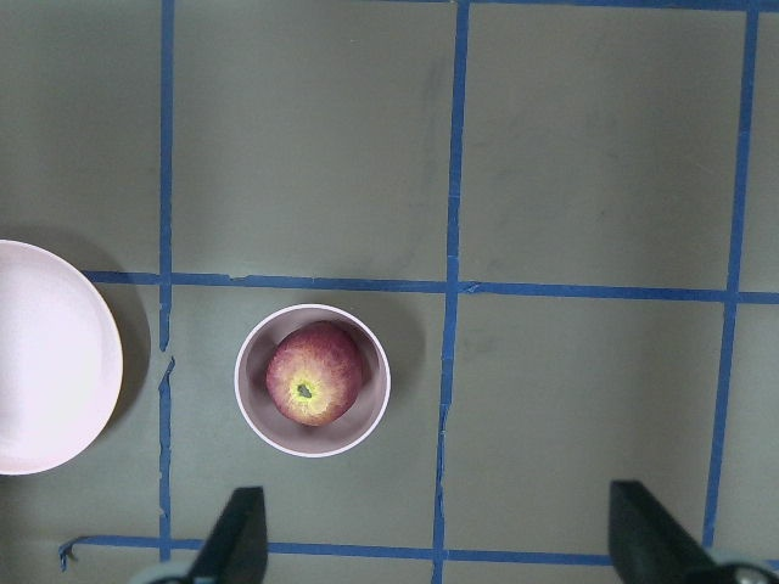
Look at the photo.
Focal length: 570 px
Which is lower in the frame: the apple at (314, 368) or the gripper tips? The gripper tips
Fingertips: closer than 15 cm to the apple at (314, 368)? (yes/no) No
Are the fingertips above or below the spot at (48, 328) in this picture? Below
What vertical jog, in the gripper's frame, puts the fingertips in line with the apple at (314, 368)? Down: 0.9 in
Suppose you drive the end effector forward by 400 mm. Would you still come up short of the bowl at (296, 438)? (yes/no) No
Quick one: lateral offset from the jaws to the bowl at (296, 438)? Left: 3.6 in
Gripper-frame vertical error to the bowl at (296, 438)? Down: 3.4 in
